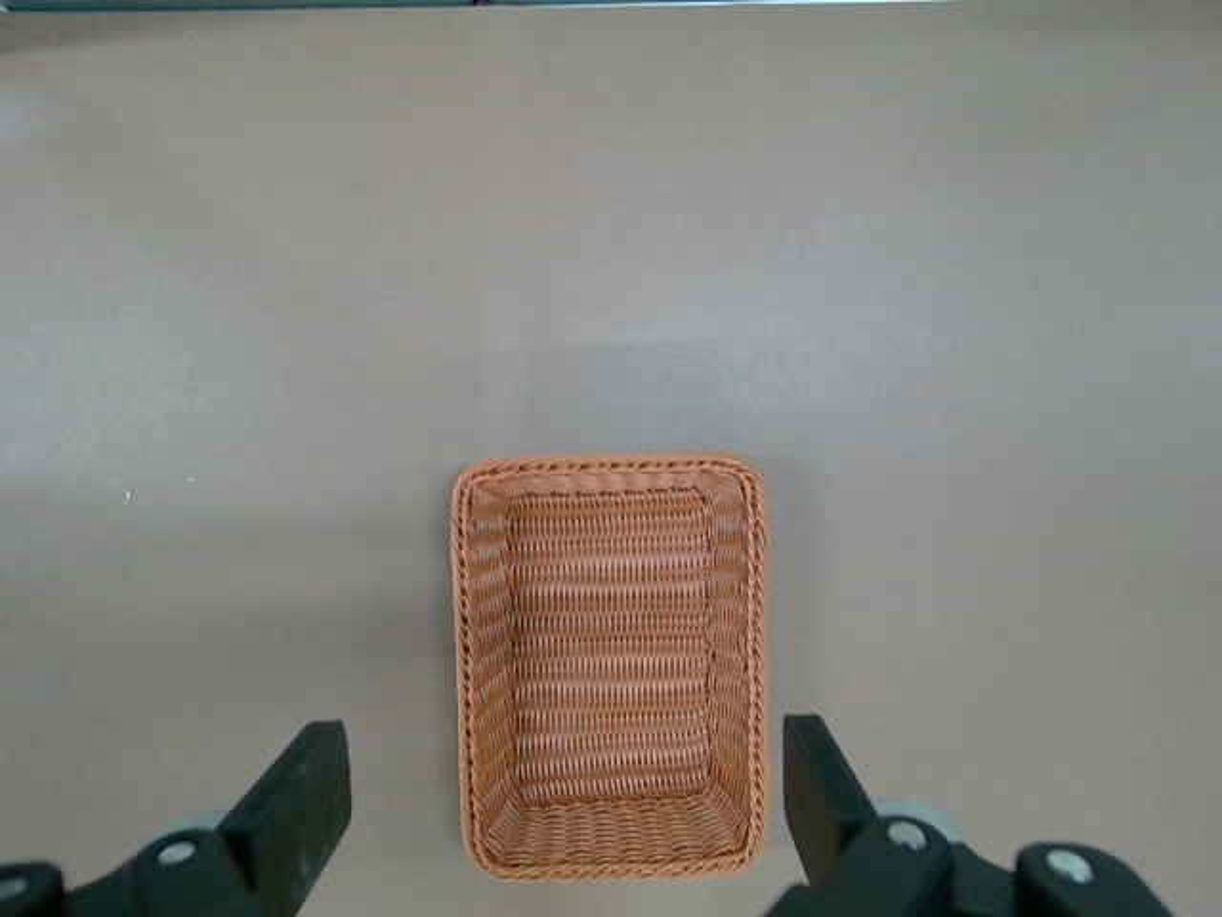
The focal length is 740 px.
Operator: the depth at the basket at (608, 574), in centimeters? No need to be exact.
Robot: 64 cm.
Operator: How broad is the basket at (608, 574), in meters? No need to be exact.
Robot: 0.24 m.
